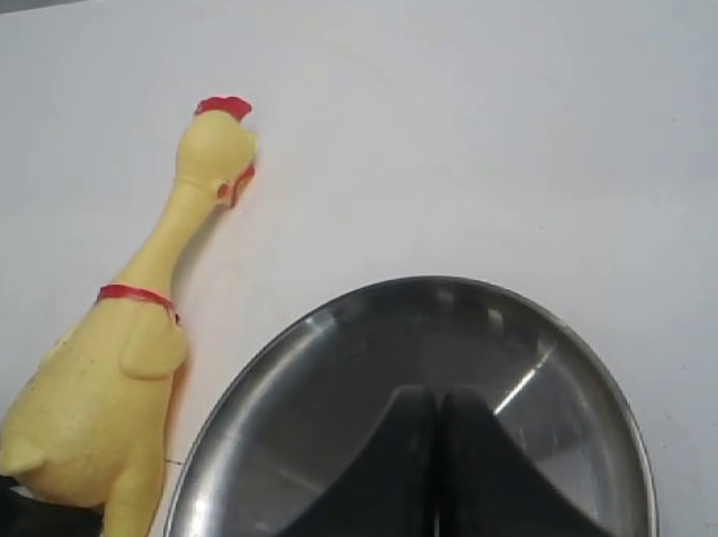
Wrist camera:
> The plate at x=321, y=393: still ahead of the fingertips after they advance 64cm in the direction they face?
no
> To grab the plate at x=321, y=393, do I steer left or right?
Confirmed: left.
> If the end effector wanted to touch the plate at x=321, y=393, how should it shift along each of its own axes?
It's 5.9cm left, 14.8cm down and 28.9cm forward.
